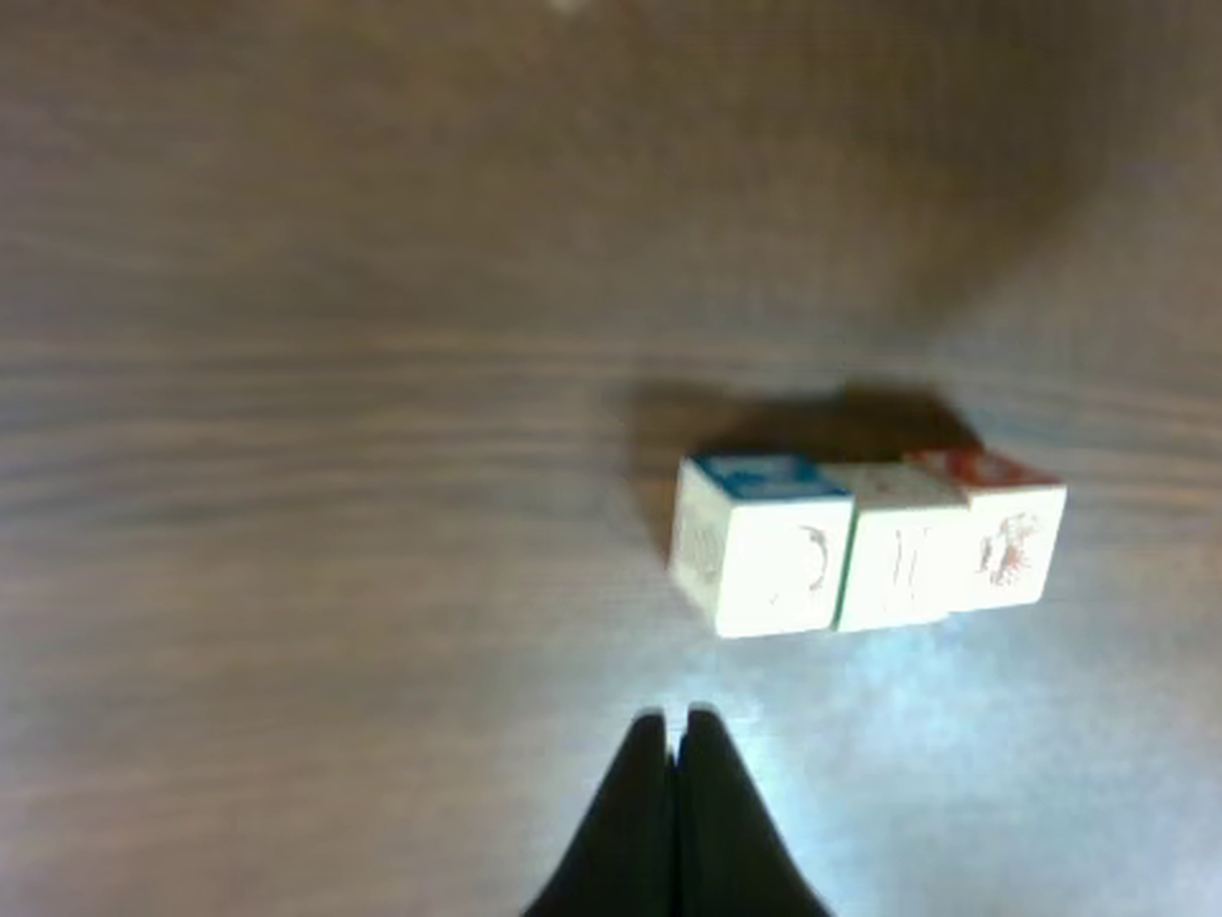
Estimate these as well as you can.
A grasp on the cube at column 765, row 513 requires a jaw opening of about 4 cm.
